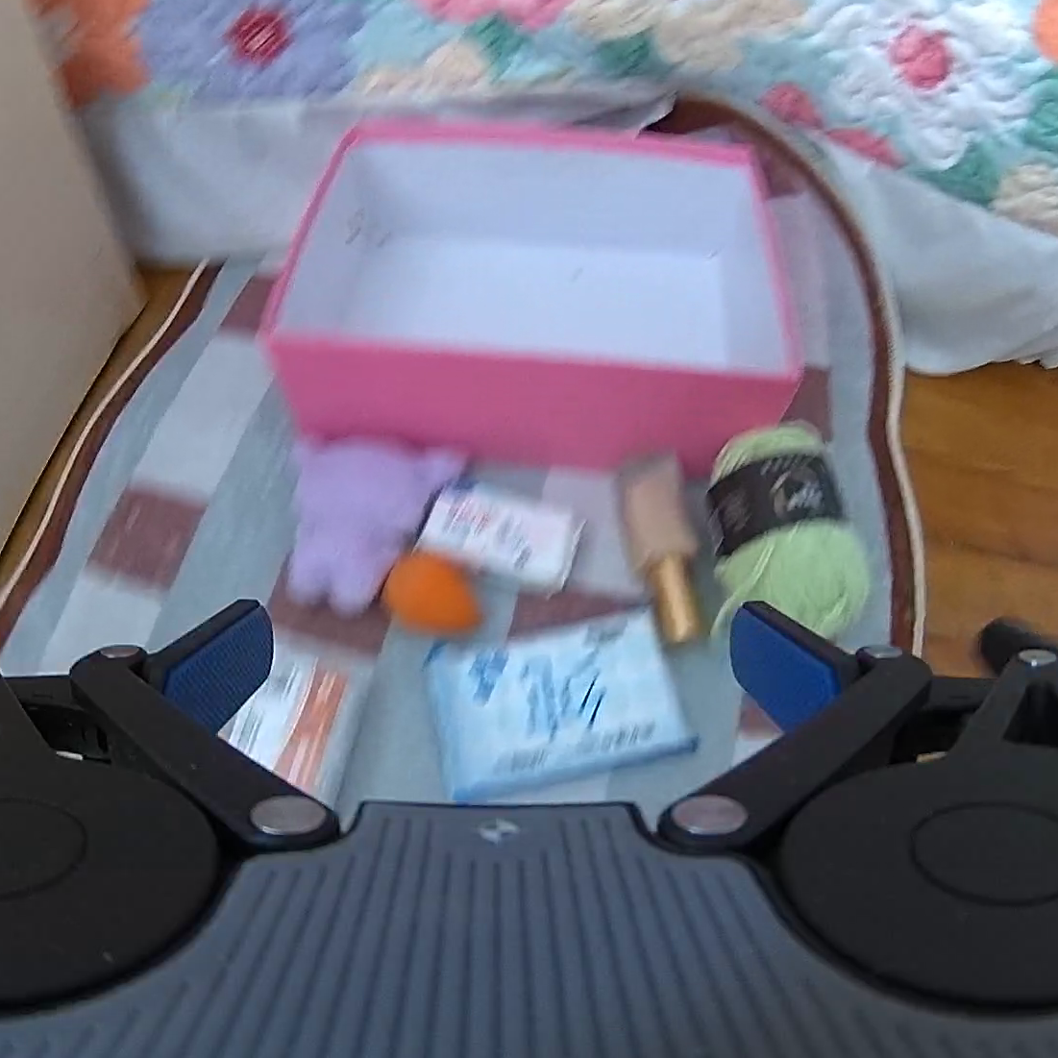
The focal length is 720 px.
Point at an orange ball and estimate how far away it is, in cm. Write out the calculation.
Position in the image: (434, 592)
Edges: (387, 580), (480, 611)
Span in pixels = sqrt((480 - 387)^2 + (611 - 580)^2) = 98 px
Physical span ≈ 5.3 cm
Distance from the camera = focal length * physical span / span in pixels = 720 * 5.3 / 98 = 38.9 cm
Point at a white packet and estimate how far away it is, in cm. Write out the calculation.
Position in the image: (502, 532)
Edges: (428, 510), (574, 559)
Span in pixels = sqrt((574 - 428)^2 + (559 - 510)^2) = 154 px
Physical span ≈ 8.6 cm
Distance from the camera = focal length * physical span / span in pixels = 720 * 8.6 / 154 = 40.2 cm
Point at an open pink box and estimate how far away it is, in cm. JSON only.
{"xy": [535, 394], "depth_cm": 37.8}
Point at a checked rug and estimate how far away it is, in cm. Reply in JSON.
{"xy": [169, 521], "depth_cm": 42.3}
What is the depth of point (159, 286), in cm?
54.4
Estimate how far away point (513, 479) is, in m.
0.441
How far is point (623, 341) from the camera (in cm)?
49.3
